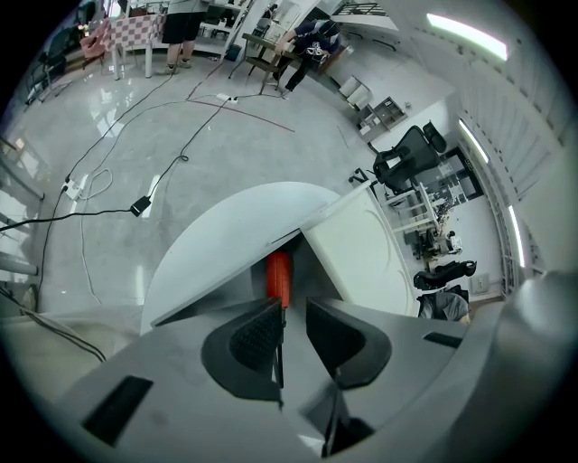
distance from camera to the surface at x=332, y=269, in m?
Approximately 0.115 m.
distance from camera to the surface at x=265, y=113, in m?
Approximately 1.180 m.
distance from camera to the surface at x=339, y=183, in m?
Approximately 1.462 m.
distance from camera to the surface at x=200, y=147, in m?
Approximately 0.756 m.
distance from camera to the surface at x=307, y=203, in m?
Approximately 0.203 m.
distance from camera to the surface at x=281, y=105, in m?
Approximately 1.377 m.
